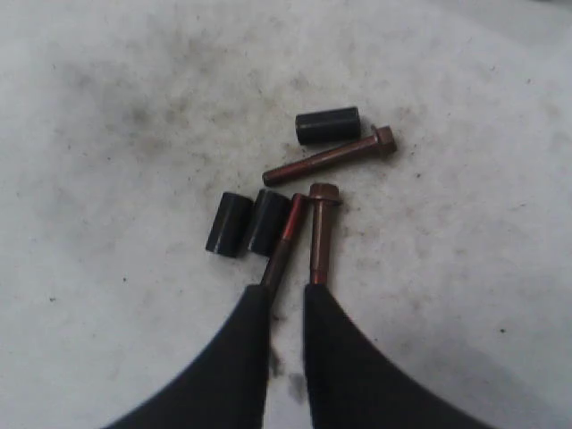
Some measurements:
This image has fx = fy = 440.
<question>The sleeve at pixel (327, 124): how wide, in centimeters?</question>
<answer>1.7 cm</answer>
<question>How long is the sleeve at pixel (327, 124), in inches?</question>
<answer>1.3 in</answer>
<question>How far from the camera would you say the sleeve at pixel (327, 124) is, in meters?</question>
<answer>0.232 m</answer>
